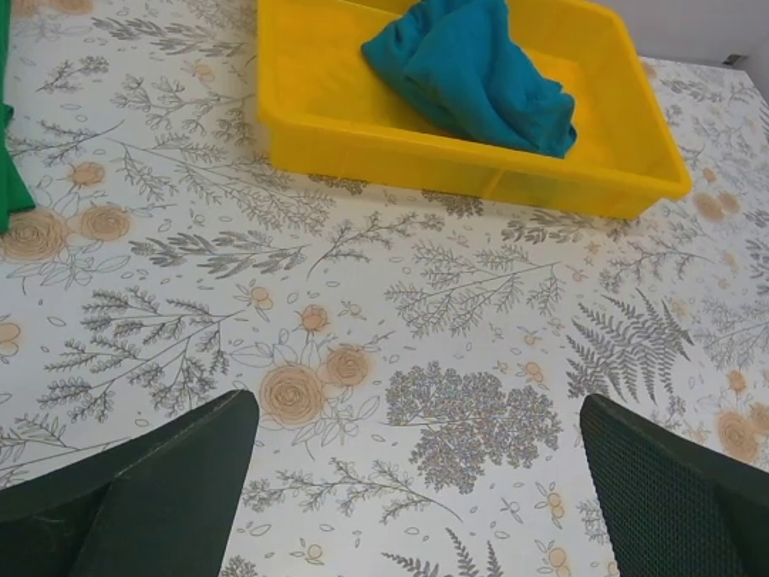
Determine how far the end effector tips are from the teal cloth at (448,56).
around 14.2 inches
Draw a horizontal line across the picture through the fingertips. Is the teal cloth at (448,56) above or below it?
above
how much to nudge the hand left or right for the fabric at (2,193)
left 9.5 inches
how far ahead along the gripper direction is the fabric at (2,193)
around 7.2 inches
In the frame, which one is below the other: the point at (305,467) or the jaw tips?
the point at (305,467)
